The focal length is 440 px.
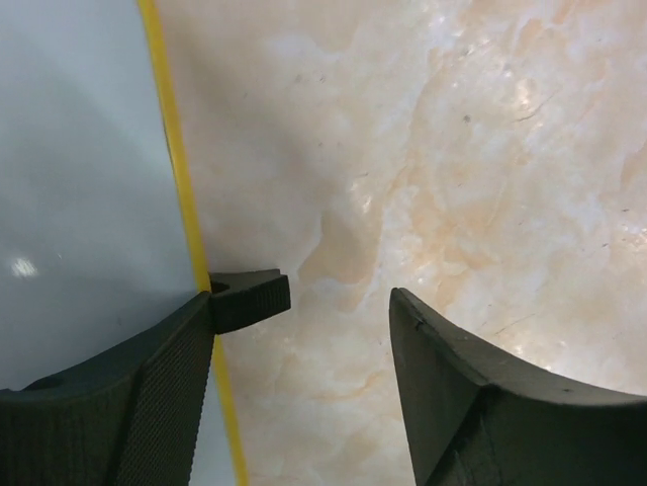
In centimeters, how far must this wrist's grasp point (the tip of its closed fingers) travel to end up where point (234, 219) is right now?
4.5

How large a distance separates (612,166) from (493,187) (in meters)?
0.050

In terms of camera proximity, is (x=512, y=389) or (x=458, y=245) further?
(x=458, y=245)

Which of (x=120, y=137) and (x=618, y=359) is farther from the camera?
(x=618, y=359)

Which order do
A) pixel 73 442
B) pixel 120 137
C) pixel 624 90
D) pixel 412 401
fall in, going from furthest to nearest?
1. pixel 624 90
2. pixel 120 137
3. pixel 412 401
4. pixel 73 442

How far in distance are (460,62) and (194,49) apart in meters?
0.097

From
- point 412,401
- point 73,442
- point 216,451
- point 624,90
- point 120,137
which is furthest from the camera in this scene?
point 216,451

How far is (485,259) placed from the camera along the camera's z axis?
7.31 inches

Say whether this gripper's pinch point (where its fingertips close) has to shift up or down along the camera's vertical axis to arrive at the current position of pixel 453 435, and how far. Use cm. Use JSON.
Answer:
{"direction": "down", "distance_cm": 1.9}

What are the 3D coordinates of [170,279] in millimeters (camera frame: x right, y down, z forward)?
(-58, 14, 162)

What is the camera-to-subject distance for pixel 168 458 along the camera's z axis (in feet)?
0.316

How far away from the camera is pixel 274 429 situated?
196mm

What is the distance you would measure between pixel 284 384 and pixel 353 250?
0.067 m

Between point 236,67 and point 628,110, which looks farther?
point 628,110

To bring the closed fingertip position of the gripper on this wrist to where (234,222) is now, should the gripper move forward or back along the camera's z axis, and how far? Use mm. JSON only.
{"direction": "forward", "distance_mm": 20}

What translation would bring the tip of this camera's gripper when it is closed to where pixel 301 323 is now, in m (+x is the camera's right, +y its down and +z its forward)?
(-0.002, 0.014, 0.035)

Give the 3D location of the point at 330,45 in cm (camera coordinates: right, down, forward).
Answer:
(0.2, -7.1, 15.6)

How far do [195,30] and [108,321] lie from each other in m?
0.110

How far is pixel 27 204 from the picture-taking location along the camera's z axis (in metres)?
0.145

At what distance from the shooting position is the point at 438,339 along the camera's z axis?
9.9 cm

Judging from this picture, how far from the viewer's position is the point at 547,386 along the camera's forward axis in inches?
2.89

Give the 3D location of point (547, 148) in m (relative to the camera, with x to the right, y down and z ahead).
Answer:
(0.088, -0.037, 0.176)

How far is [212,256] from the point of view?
0.564ft

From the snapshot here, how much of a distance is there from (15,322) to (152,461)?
0.336ft

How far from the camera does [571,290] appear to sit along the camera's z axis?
19.4cm

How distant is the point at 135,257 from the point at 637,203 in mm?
203

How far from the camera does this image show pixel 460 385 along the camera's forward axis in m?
0.083
